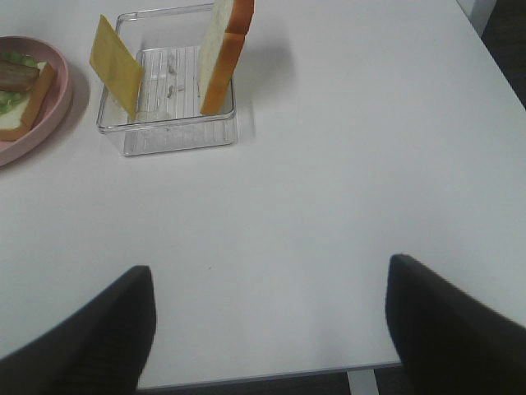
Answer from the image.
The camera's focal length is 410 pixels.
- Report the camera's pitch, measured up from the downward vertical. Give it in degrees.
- 32°
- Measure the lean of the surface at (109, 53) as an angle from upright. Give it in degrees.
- 14°
